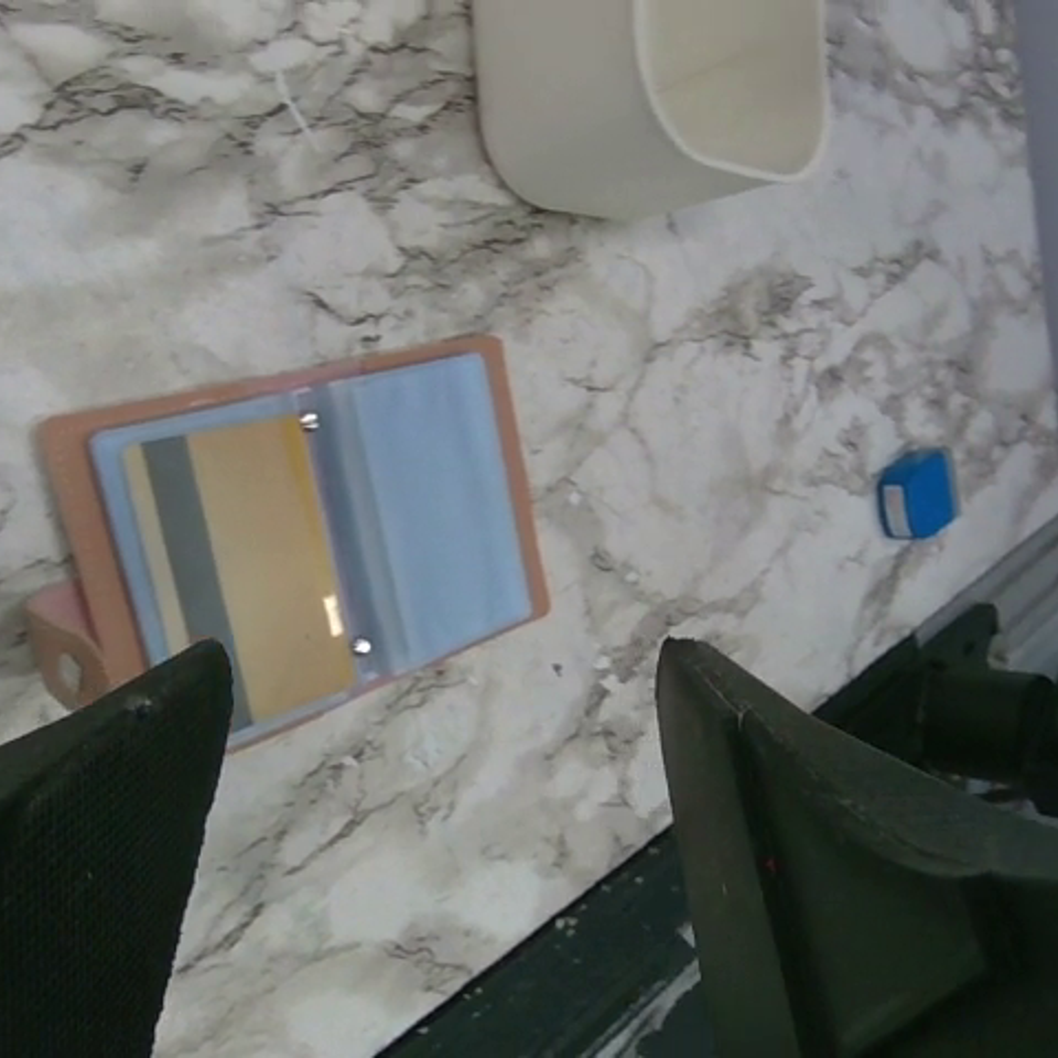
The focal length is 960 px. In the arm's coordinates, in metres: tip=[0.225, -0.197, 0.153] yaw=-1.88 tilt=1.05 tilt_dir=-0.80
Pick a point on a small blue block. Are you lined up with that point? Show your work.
Small blue block: at (918, 508)
Spot straight below the gripper: (134, 611)
Error right in the picture ~ 0.421 m
Error up in the picture ~ 0.036 m
Picture right, in the arm's axes = (cos(yaw), sin(yaw)) = (cos(-1.88), sin(-1.88)) = (-0.304, -0.953)
Picture up, in the arm's axes = (-sin(yaw), cos(yaw)) = (0.953, -0.304)
Move = error right * picture right + error up * picture up = 0.421 * (-0.304, -0.953) + 0.036 * (0.953, -0.304) = (-0.094, -0.412) m
Target = tip + move = (0.225, -0.197) + (-0.094, -0.412) = (0.131, -0.609) m
Length of the move = sqrt((-0.094)**2 + (-0.412)**2) = 0.423 m
Lined up (within 0.02 m)? 0.423 >= 0.02, so no
